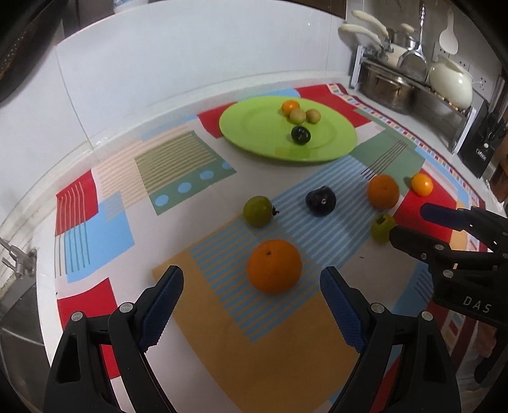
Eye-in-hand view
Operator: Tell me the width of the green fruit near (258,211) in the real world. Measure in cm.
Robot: around 2.9 cm
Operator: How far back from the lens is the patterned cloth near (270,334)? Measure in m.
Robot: around 0.128 m
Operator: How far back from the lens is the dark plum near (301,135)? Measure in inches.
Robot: around 9.5 in
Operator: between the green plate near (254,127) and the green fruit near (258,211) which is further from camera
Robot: the green plate
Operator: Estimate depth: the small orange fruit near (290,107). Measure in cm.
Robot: around 29.0 cm
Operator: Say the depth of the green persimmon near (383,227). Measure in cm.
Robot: around 15.5 cm
